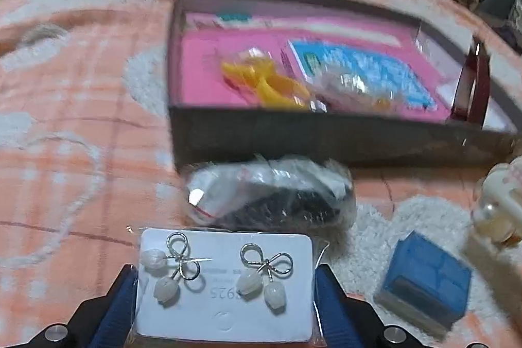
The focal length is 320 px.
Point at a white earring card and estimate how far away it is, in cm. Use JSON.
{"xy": [227, 290], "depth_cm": 10.6}
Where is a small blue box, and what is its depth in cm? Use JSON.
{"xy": [422, 283], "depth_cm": 11.2}
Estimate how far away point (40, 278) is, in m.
0.12
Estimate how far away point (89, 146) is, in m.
0.17
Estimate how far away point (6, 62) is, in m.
0.24
